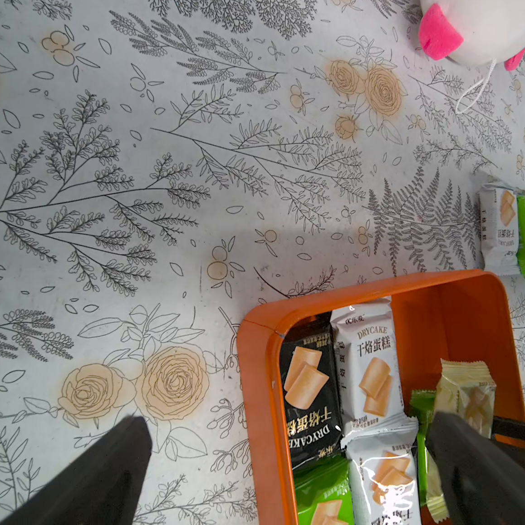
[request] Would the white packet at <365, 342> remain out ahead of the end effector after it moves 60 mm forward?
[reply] Yes
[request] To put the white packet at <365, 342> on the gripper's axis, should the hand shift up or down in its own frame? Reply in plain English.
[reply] In the end effector's frame, pointing straight at the white packet at <365, 342> requires the gripper to move down.
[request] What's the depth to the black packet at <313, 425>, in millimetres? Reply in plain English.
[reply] The camera is separated from the black packet at <313, 425> by 175 mm.
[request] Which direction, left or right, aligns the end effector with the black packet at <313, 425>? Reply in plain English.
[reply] To grasp the black packet at <313, 425>, the jaws have to slide right.
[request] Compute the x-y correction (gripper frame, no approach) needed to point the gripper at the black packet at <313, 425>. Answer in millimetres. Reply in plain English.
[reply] The alignment correction needed for the black packet at <313, 425> in the gripper frame is 16 mm to the right and 72 mm down.
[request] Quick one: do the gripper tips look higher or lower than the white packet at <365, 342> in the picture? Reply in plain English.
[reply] In the picture, the gripper tips appear lower than the white packet at <365, 342>.
